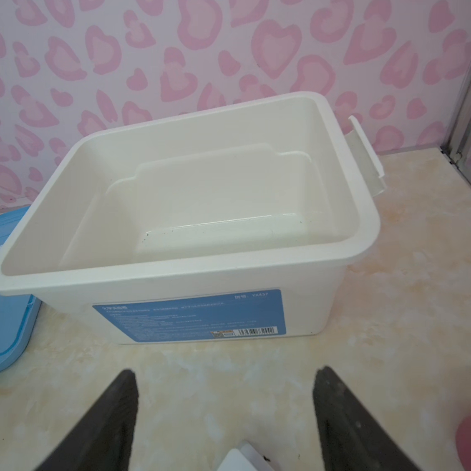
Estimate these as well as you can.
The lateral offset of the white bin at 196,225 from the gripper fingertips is 0.040 m to the left.
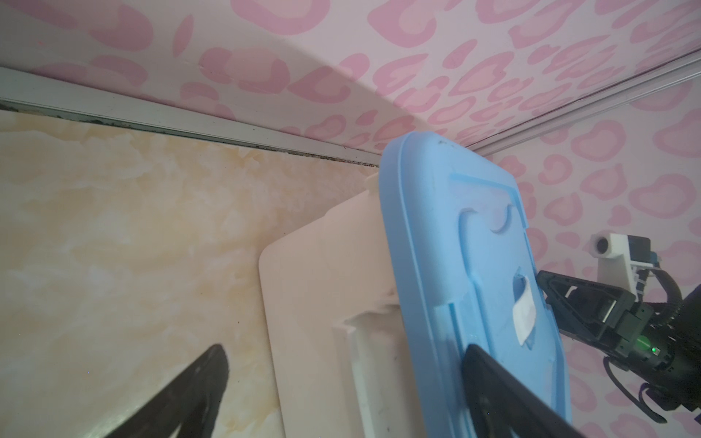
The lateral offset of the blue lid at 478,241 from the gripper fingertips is 0.080 m to the right.
